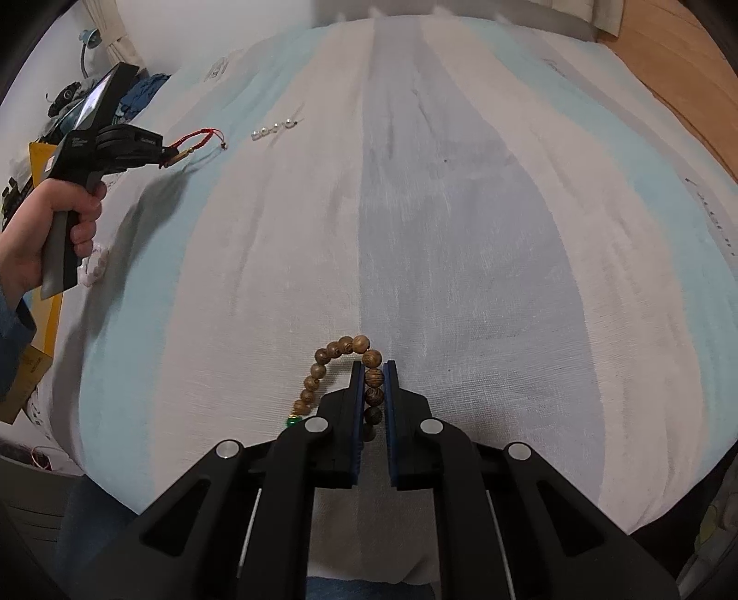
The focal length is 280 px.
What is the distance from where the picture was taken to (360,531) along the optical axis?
0.357 feet

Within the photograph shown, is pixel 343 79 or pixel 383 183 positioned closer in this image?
pixel 383 183

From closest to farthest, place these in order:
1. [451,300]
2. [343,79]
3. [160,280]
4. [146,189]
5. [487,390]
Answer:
[487,390]
[451,300]
[160,280]
[146,189]
[343,79]

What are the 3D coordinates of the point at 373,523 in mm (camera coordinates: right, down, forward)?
(-2, 112, 111)

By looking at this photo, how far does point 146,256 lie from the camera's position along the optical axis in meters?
0.210

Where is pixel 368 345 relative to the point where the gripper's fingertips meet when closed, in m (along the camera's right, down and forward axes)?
(-0.005, -0.015, 0.005)

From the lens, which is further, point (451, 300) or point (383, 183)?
point (383, 183)

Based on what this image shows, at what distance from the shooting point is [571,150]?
0.228 meters

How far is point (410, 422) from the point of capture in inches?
3.08

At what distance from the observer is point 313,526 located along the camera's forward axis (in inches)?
4.37

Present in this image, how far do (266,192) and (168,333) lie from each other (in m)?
0.144

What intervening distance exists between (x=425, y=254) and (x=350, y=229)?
0.055 metres

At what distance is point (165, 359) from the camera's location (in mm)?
161

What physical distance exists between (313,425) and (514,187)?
0.736 ft

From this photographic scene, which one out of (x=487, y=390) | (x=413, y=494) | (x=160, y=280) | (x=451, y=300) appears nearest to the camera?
(x=413, y=494)

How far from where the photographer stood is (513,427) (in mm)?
127

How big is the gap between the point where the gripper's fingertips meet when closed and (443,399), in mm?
38

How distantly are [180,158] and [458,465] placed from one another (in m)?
0.380

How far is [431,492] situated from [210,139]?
472 millimetres

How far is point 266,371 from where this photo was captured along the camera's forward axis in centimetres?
15.2

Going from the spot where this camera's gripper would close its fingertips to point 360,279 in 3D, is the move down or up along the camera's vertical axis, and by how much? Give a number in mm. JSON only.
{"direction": "up", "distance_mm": 49}

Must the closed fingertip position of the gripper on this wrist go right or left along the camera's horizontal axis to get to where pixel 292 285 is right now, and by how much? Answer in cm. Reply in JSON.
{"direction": "left", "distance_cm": 5.6}

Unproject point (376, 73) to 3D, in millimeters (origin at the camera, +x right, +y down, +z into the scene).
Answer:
(-2, -394, 376)

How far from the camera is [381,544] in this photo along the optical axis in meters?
0.105

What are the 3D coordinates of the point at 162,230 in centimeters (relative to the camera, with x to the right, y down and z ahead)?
(-22.1, -7.2, 22.4)
